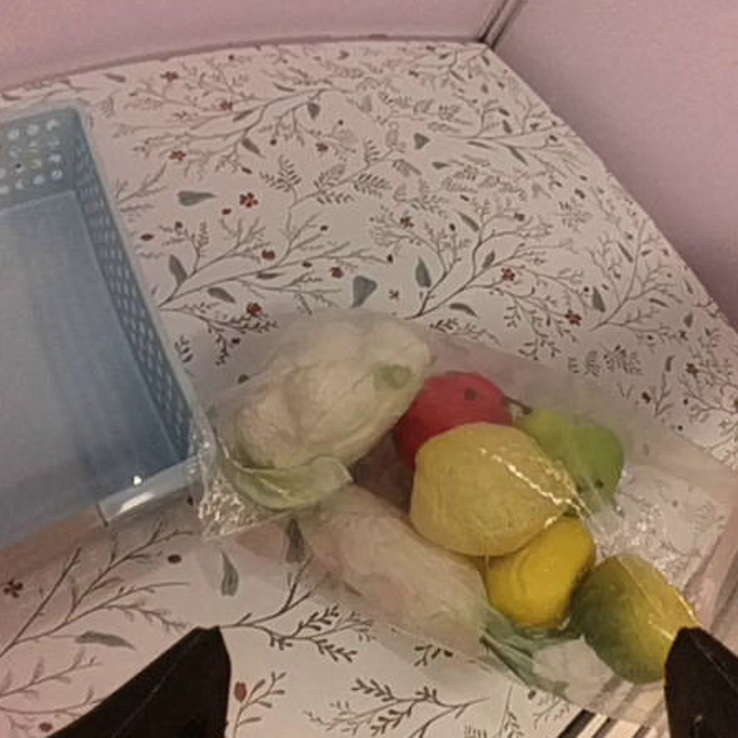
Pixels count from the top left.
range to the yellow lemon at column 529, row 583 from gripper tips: 185 millimeters
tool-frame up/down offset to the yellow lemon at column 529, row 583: 120 millimeters down
